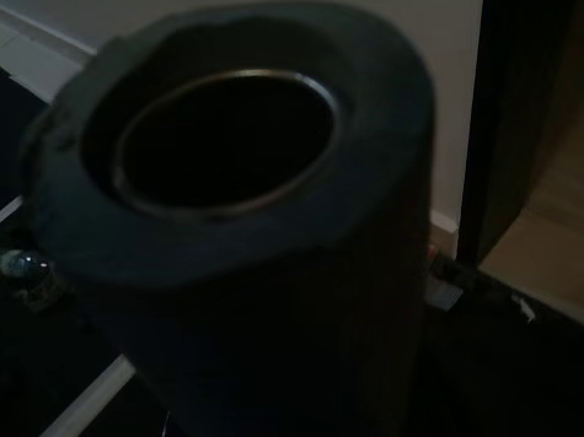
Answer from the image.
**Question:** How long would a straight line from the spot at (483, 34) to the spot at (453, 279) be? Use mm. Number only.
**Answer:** 423

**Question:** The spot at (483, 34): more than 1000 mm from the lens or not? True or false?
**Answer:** False.

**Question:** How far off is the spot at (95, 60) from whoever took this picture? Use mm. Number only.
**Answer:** 52

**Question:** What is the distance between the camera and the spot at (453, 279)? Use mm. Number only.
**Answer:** 821

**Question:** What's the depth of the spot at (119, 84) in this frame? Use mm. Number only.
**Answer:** 49

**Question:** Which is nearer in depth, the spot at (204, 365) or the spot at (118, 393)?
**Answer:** spot at (204, 365)

